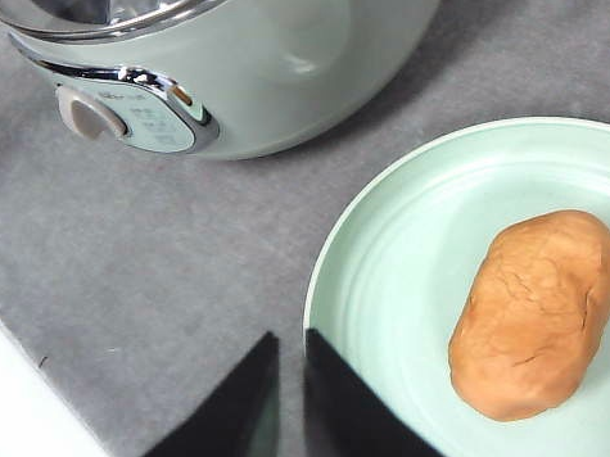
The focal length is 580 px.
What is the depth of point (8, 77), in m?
0.48
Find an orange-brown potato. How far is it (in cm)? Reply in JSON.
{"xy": [538, 313], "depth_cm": 21.7}
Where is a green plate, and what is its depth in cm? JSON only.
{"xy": [409, 250], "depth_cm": 29.8}
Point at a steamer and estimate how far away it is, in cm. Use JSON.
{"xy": [253, 72], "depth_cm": 26.5}
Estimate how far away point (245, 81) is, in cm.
26.9
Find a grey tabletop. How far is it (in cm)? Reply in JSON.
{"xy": [123, 240], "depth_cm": 37.4}
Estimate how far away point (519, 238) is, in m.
0.23
